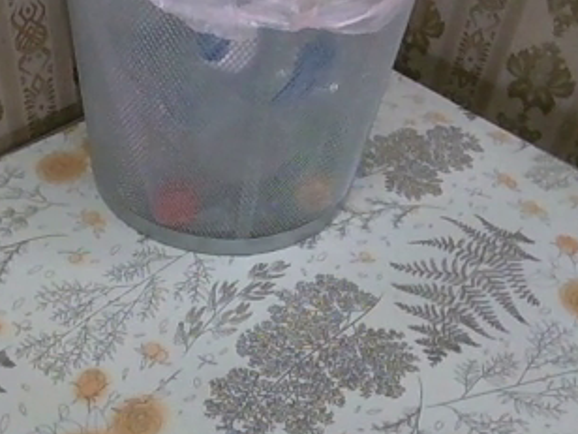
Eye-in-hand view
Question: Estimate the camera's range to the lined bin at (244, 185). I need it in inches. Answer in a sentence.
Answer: From the lens, the lined bin at (244, 185) is about 19.2 inches away.

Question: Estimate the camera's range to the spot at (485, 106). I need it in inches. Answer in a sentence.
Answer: From the lens, the spot at (485, 106) is about 30.8 inches away.

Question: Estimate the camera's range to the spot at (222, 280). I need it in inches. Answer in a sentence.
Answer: From the lens, the spot at (222, 280) is about 20.1 inches away.

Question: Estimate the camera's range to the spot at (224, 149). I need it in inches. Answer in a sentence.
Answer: From the lens, the spot at (224, 149) is about 18.2 inches away.

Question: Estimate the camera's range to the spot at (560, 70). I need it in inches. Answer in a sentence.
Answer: From the lens, the spot at (560, 70) is about 28.0 inches away.

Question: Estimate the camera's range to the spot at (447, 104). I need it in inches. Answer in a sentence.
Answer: From the lens, the spot at (447, 104) is about 28.0 inches away.

